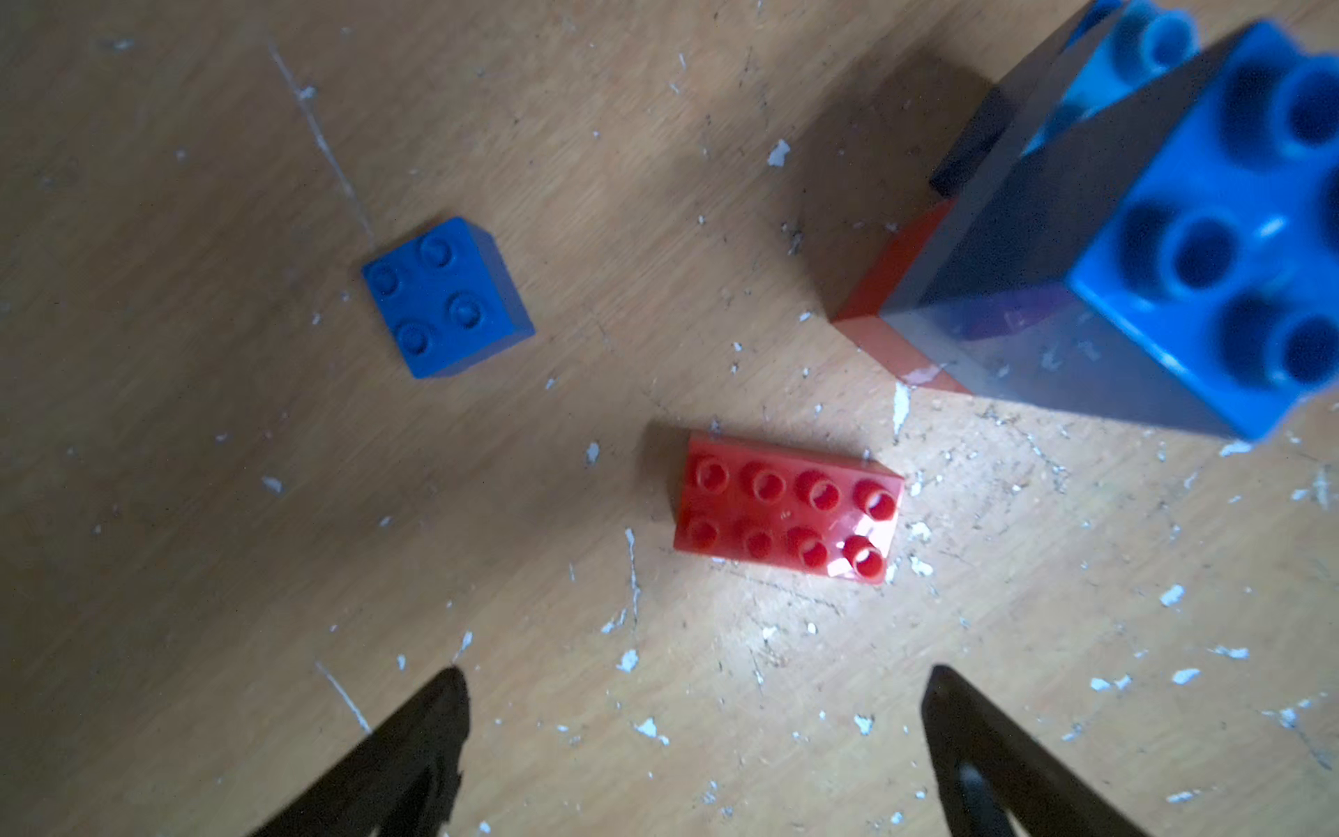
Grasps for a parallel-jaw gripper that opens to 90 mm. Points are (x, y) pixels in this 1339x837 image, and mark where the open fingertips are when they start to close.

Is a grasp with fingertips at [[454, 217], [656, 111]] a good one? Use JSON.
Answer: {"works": false, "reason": "finger_hits_object"}

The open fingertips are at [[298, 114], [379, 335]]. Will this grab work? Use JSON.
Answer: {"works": false, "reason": "slips"}

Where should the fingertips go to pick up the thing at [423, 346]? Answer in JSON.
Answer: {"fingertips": [[381, 344], [545, 264]]}

